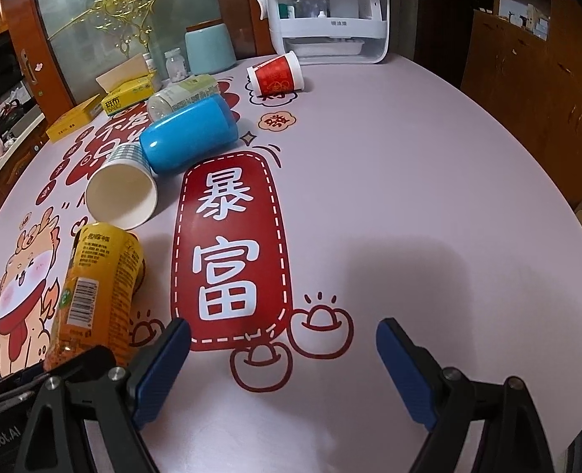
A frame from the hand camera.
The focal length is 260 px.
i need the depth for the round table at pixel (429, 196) around 8.7 inches
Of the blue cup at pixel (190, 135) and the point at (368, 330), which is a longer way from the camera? the blue cup at pixel (190, 135)
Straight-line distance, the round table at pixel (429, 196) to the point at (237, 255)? around 7.3 inches
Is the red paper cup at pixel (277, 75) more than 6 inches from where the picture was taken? yes
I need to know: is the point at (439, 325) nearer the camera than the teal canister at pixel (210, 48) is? yes
